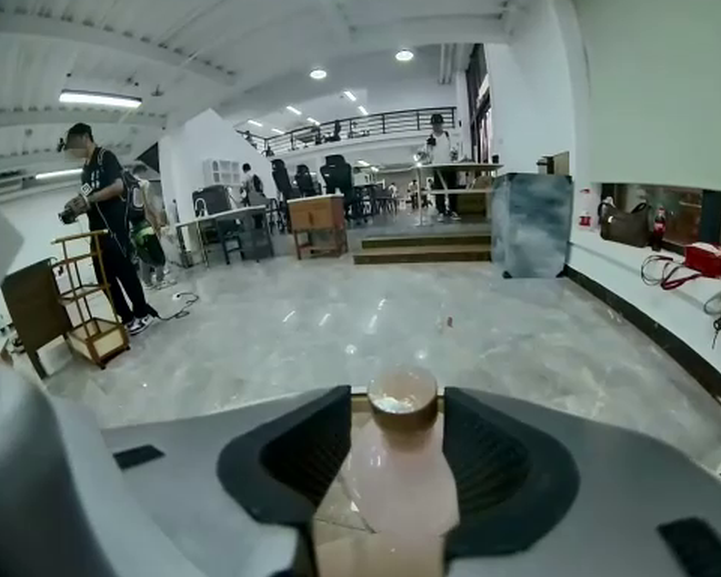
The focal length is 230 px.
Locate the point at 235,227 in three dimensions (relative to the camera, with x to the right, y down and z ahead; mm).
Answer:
(-2046, -944, 3476)

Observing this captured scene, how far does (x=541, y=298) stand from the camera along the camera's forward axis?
44.34 inches

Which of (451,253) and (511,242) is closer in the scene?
(511,242)

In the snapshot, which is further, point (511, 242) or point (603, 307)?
point (511, 242)

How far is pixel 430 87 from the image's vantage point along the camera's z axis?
13.324 feet

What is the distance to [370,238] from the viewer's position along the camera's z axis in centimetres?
258.8

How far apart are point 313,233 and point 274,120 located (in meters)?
3.963

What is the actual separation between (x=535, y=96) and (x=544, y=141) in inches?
20.08

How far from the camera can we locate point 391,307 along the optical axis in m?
1.356

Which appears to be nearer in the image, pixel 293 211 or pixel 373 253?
pixel 373 253

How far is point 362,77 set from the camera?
13.311 ft

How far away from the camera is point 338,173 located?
314.1cm

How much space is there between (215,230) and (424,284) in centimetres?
376.6

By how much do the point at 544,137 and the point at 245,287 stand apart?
308.1 cm

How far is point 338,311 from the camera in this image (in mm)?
1406

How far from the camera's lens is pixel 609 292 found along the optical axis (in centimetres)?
86.3

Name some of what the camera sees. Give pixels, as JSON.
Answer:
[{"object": "person", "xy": [96, 220]}, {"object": "container", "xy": [404, 397]}]

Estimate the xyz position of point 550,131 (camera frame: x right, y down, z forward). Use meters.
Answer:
(1.549, -1.331, 1.241)
